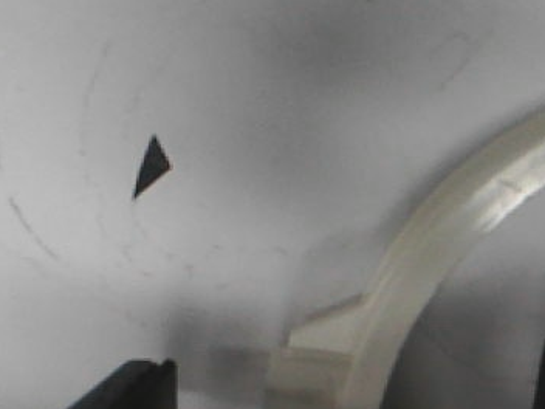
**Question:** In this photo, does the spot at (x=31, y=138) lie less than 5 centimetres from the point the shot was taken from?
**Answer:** No.

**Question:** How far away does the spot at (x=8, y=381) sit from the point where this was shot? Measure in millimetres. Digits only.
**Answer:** 140

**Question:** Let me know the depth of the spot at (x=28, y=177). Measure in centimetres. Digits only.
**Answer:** 13.3

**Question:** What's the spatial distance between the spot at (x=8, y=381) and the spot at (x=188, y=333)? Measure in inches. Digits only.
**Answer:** 1.3

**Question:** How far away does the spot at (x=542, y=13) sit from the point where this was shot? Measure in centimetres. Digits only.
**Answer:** 12.0

